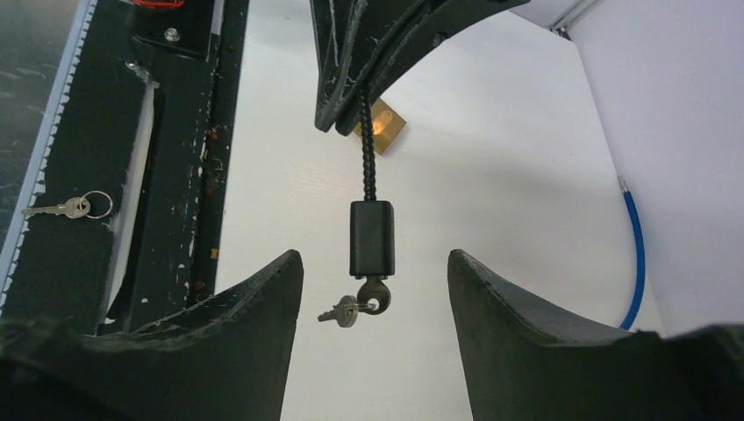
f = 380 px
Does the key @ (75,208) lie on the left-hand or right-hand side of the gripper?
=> left
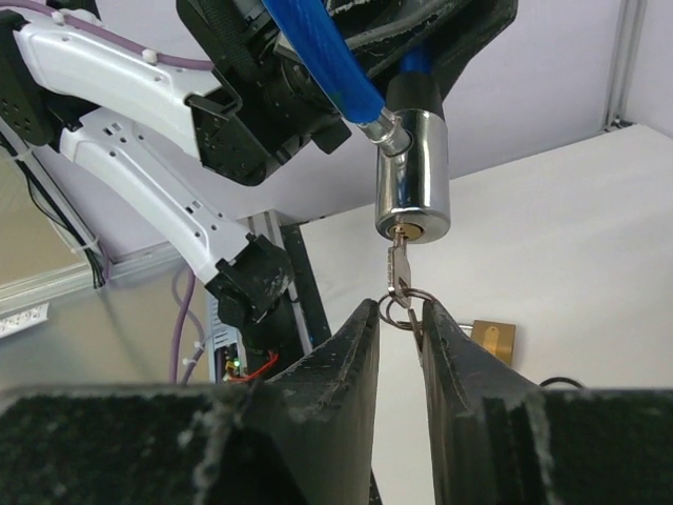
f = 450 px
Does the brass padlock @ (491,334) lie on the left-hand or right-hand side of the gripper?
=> right
